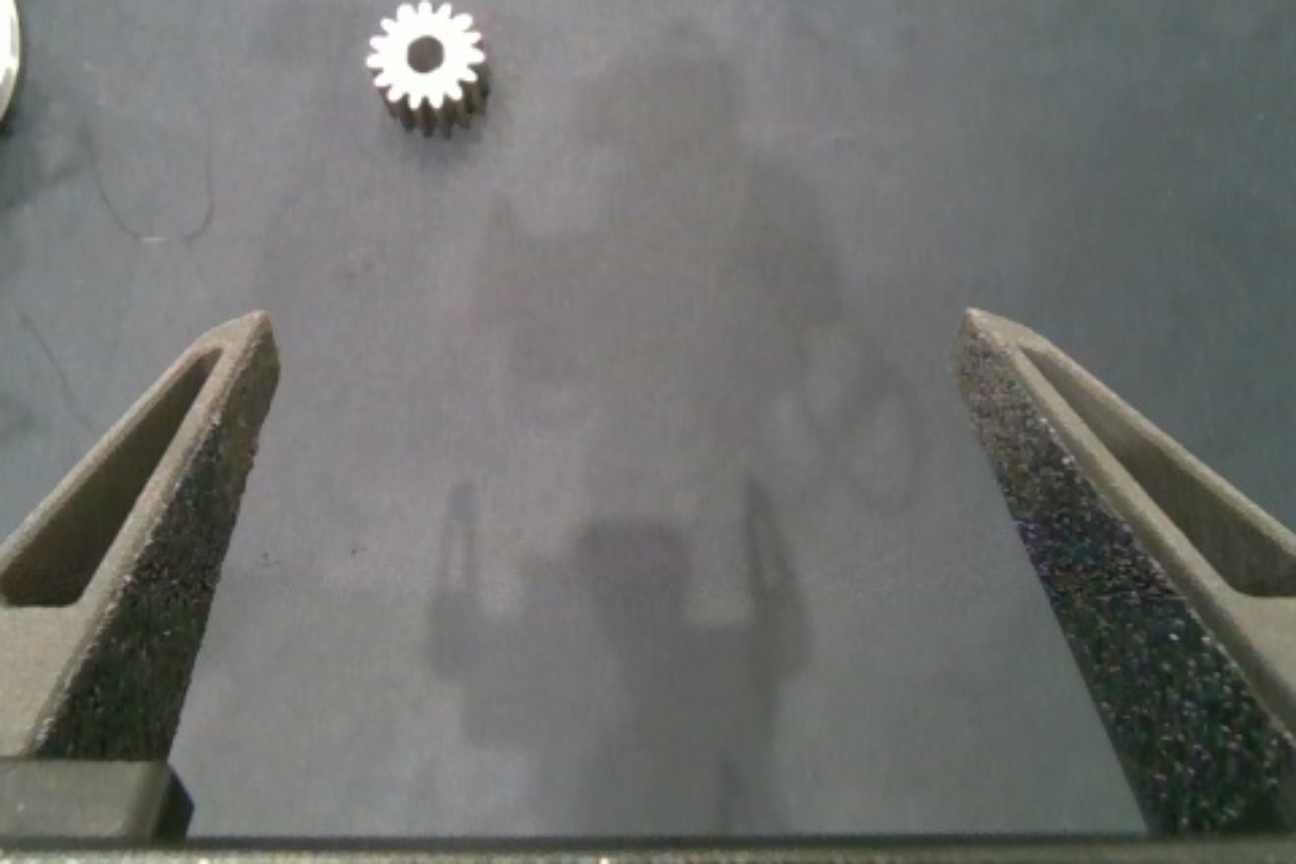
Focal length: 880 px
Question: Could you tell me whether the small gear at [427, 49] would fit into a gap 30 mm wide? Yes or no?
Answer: no

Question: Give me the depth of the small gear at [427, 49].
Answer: Roughly 325 mm.

